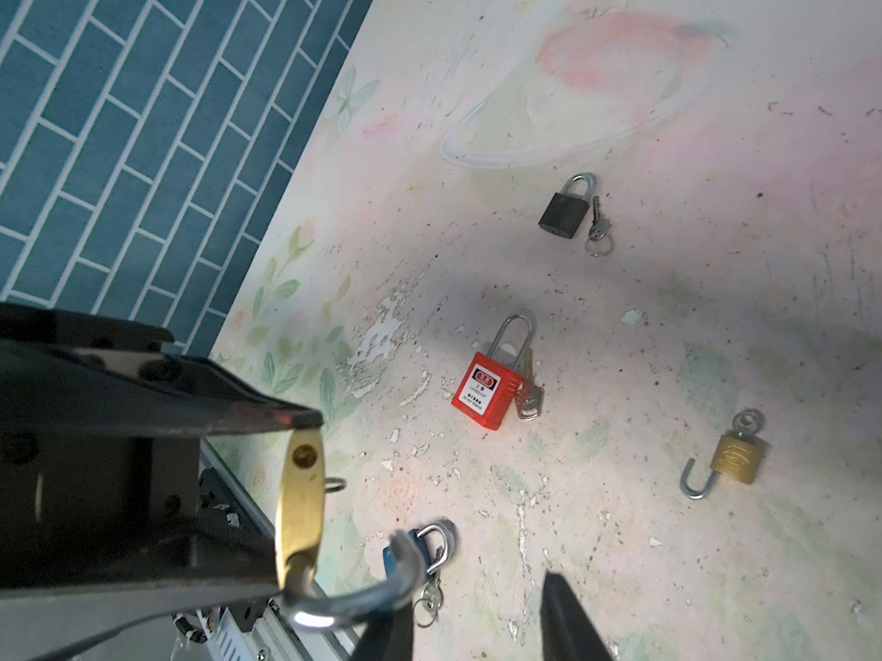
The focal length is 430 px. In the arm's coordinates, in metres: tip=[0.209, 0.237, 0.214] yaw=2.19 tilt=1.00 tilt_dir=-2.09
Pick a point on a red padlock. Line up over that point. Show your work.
Red padlock: pixel (488, 389)
Where the gripper would land: (657, 566)
Offset right in the picture ≈ -0.097 m
Offset up in the picture ≈ 0.113 m
Picture right, in the arm's axes = (cos(yaw), sin(yaw)) = (cos(2.19), sin(2.19)) = (-0.580, 0.814)
Picture up, in the arm's axes = (-sin(yaw), cos(yaw)) = (-0.814, -0.580)
Move = offset right * picture right + offset up * picture up = -0.097 * (-0.580, 0.814) + 0.113 * (-0.814, -0.580) = (-0.036, -0.144) m
New position = tip + move = (0.209, 0.237) + (-0.036, -0.144) = (0.173, 0.093) m
Length of the move = sqrt((-0.036)^2 + (-0.144)^2) = 0.148 m
Lined up before moving (within 0.02 m)? 0.148 >= 0.02, so no
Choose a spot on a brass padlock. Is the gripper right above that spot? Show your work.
Brass padlock: pixel (736, 455)
Where the gripper would land: (657, 566)
Offset right in the picture ≈ 0.053 m
Offset up in the picture ≈ 0.053 m
Picture right, in the arm's axes = (cos(yaw), sin(yaw)) = (cos(2.19), sin(2.19)) = (-0.580, 0.814)
Picture up, in the arm's axes = (-sin(yaw), cos(yaw)) = (-0.814, -0.580)
Move = offset right * picture right + offset up * picture up = 0.053 * (-0.580, 0.814) + 0.053 * (-0.814, -0.580) = (-0.074, 0.012) m
New position = tip + move = (0.209, 0.237) + (-0.074, 0.012) = (0.135, 0.249) m
Length of the move = sqrt((-0.074)^2 + 0.012^2) = 0.075 m
Lined up (within 0.02 m)? 0.075 >= 0.02, so no
